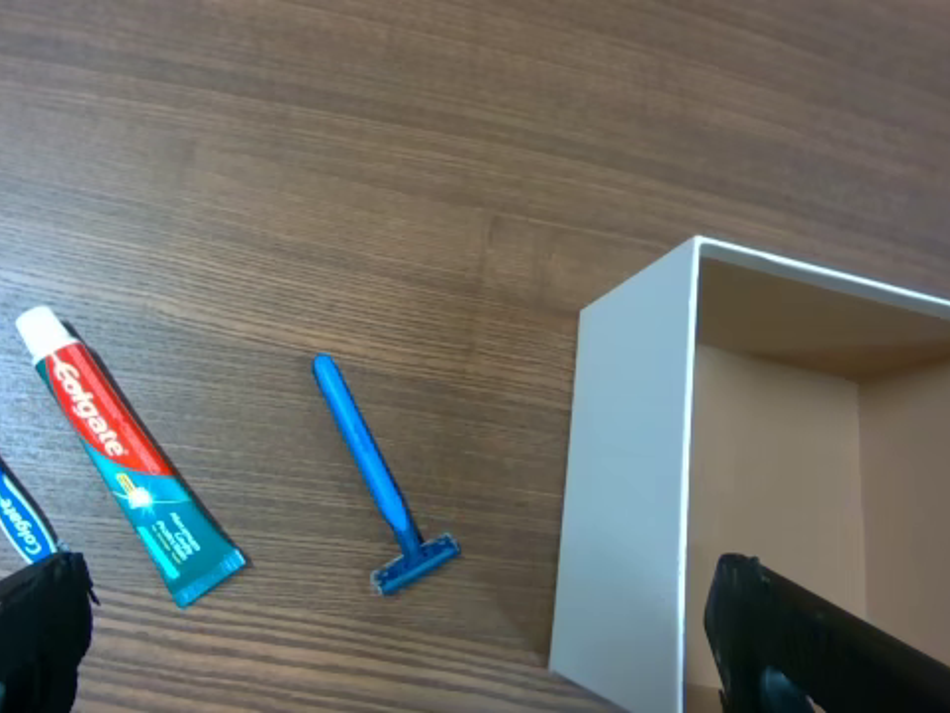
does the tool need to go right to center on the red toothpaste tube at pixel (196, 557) Nope
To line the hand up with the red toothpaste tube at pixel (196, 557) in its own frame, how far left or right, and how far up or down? Left 89 mm and down 128 mm
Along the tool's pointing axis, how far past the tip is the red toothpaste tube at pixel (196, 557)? 141 mm
